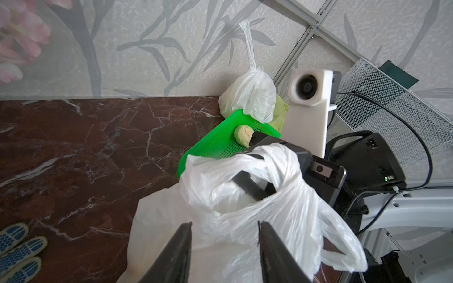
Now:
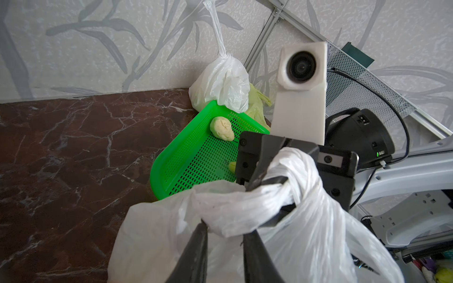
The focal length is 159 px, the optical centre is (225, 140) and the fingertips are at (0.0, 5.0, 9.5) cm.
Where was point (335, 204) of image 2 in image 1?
[311, 190]
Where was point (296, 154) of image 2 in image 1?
[280, 148]
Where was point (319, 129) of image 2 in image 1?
[319, 142]
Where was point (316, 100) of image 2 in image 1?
[318, 115]
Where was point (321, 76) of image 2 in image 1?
[320, 96]
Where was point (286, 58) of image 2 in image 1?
[295, 78]
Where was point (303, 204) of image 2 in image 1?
[287, 187]
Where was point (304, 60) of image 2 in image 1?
[310, 82]
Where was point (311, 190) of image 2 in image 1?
[292, 178]
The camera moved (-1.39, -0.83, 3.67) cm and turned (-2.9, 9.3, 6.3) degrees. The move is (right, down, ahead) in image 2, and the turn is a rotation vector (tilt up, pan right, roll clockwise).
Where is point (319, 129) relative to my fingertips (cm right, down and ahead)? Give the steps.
Match in image 1: (319, 142)
Lens distortion: small
Corrected for the turn = (319, 142) rotated by (2.9, -9.3, -6.3) degrees = (286, 126)
Shift in x = 286 - 319 = -33 px
Pixels from centre = 286 - 225 = 61 px
Depth = (focal length * move right - pixels from centre * move ahead) / shift = (159 * (-1.39) - 61 * 3.67) / (-33) = (-221.01 - 223.87) / (-33) = -444.88 / (-33) = 13.5 cm
Right of the camera = (x - centre x) * depth / focal length = (319 - 225) * 13.5 / 159 = 8.0 cm
Down from the camera = (y - centre y) * depth / focal length = (129 - 140) * 13.5 / 159 = -0.9 cm
Offset = (right, down, depth) - fingertips = (8.0, -0.9, 13.5) - (0.0, 5.0, 9.5) = (8.0, -5.9, 4.0) cm
Would closing now pinch that exact spot? no
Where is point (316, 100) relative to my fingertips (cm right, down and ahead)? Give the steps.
Match in image 1: (318, 115)
Lens distortion: small
Corrected for the turn = (318, 115) rotated by (2.9, -9.3, -6.3) degrees = (283, 101)
Shift in x = 283 - 316 = -33 px
Pixels from centre = 283 - 225 = 58 px
Depth = (focal length * move right - pixels from centre * move ahead) / shift = (159 * (-1.39) - 58 * 3.67) / (-33) = (-221.01 - 212.86) / (-33) = -433.87 / (-33) = 13.1 cm
Right of the camera = (x - centre x) * depth / focal length = (316 - 225) * 13.1 / 159 = 7.5 cm
Down from the camera = (y - centre y) * depth / focal length = (100 - 140) * 13.1 / 159 = -3.3 cm
Offset = (right, down, depth) - fingertips = (7.5, -3.3, 13.1) - (0.0, 5.0, 9.5) = (7.5, -8.3, 3.6) cm
Would closing now pinch that exact spot? no
